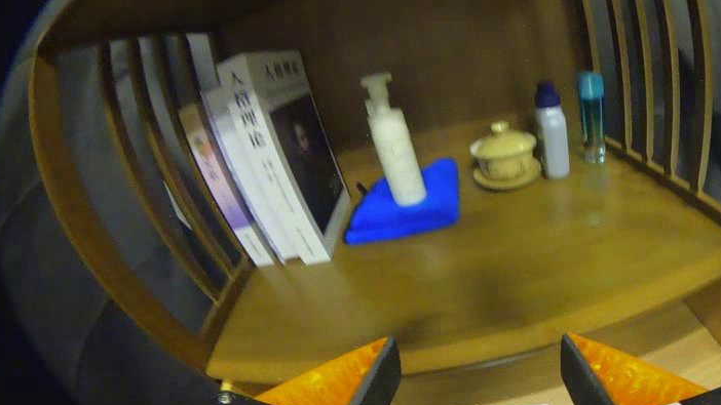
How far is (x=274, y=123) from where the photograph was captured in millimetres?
331

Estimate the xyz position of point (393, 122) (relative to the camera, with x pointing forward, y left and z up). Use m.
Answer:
(0.371, -0.034, 0.103)

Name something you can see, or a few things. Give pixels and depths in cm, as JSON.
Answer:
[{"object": "lid", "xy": [504, 143], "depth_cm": 36.5}, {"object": "slim blue-green bottle", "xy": [594, 116], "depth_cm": 34.1}, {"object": "dark cap", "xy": [547, 95], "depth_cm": 32.7}, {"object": "folded blue cloth", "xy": [408, 205], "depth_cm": 40.2}, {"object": "white pump bottle", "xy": [393, 143], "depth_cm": 37.8}, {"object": "desk", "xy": [506, 280], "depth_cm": 25.9}]

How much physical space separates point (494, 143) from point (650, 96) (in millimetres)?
206

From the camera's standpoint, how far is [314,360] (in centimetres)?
25.6

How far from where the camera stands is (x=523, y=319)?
215 mm

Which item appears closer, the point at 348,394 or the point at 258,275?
the point at 348,394

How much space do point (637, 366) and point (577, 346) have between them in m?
0.032

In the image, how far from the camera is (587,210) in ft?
0.967

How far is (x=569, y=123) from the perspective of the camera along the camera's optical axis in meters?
0.422

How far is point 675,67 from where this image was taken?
0.194m

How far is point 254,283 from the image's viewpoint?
39.5 centimetres

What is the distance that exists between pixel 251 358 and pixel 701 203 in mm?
483

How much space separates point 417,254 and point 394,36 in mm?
324

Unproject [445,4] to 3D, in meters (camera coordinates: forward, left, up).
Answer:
(0.368, -0.087, 0.304)

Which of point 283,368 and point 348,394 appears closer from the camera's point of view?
point 348,394

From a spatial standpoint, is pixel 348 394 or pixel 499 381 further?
pixel 499 381

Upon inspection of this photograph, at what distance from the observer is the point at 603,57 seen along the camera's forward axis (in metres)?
0.340
